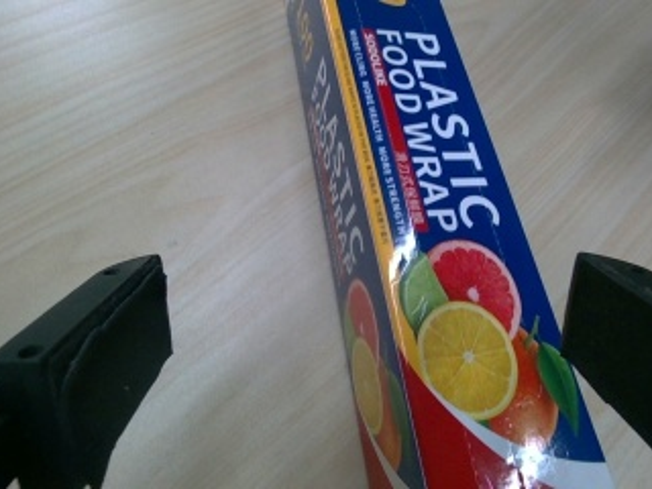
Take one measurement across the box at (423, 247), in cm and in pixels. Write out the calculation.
Actual span ≈ 6.9 cm
Edges: (332, 263), (523, 230)
Apparent span = √((523 - 332)² + (263 - 230)²) = 194 px
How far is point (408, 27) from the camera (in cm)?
17.0
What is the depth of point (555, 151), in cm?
23.0
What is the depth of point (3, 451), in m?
0.06
